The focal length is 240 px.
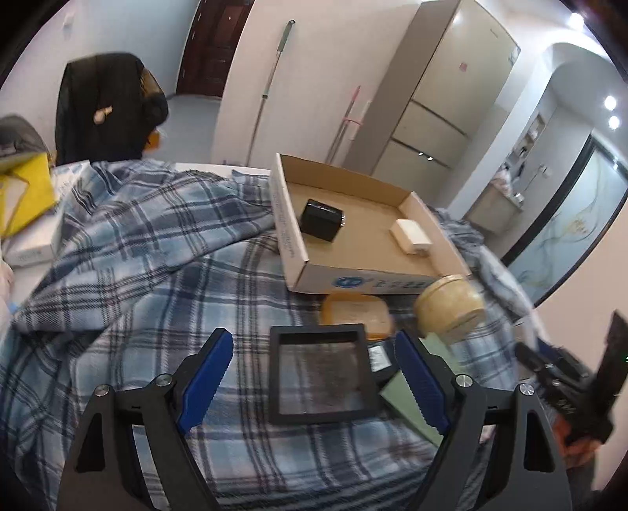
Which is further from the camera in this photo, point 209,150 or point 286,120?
point 209,150

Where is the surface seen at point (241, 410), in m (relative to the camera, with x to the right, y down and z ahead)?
(-0.047, 0.093, 0.130)

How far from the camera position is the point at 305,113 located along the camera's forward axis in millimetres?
1330

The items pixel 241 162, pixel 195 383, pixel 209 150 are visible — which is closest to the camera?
pixel 195 383

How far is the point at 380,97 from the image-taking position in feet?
3.949

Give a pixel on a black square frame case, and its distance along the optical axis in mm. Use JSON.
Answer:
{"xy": [322, 374], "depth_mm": 167}

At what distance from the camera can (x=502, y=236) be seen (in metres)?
2.029

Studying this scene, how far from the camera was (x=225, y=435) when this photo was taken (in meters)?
0.114

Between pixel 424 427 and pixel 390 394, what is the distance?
0.047 metres

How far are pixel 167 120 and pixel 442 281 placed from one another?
299.2 centimetres

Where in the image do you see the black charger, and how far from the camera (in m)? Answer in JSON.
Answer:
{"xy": [322, 218], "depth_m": 0.246}

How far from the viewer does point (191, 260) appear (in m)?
0.180

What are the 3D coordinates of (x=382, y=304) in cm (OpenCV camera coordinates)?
(6.3, 3.5, 21.2)

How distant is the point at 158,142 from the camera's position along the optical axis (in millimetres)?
1548

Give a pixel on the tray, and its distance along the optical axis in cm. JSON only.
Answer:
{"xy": [298, 240], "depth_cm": 18.3}

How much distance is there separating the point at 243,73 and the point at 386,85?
2.859ft

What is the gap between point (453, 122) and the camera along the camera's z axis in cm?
100.3

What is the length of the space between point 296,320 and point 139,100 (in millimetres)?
1290

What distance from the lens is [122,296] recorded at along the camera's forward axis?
125mm

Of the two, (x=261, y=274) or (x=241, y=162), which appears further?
(x=241, y=162)
